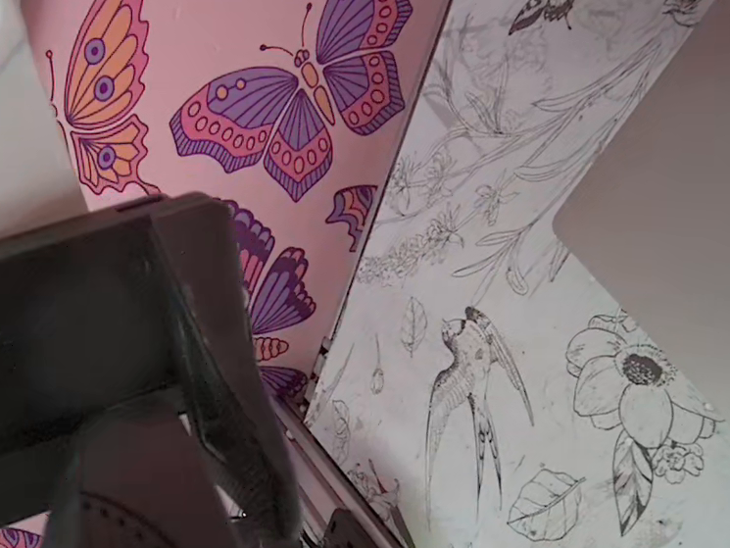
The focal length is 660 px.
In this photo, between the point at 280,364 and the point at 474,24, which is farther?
the point at 280,364

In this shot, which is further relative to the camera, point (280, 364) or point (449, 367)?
point (280, 364)

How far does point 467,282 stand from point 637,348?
0.508ft

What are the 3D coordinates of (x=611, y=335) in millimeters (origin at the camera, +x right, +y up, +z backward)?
(133, -36, -435)

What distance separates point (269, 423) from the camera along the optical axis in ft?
0.402

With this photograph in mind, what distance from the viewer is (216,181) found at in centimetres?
70.8

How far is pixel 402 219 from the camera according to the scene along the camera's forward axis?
65.3 cm

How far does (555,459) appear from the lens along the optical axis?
17.31 inches

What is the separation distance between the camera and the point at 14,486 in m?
0.156

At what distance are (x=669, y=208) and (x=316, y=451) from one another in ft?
1.260

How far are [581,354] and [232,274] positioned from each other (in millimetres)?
337

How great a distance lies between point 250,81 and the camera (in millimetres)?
702

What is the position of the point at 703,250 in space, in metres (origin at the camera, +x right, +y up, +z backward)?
(0.157, 0.007, -0.394)

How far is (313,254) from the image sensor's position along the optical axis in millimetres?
774

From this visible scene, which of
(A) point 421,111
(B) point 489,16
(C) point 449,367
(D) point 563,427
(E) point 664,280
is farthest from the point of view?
(A) point 421,111

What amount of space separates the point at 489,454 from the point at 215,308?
0.377 metres

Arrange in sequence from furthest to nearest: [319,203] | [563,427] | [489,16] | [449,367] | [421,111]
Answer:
[319,203] > [421,111] > [489,16] > [449,367] > [563,427]

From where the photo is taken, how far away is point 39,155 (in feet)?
0.511

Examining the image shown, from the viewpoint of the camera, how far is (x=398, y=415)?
58.0 cm

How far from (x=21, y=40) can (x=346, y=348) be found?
1.824 feet

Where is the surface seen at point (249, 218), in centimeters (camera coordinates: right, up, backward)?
(-12.8, 5.7, -73.2)

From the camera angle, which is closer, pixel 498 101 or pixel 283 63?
pixel 498 101

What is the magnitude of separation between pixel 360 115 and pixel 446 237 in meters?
0.226
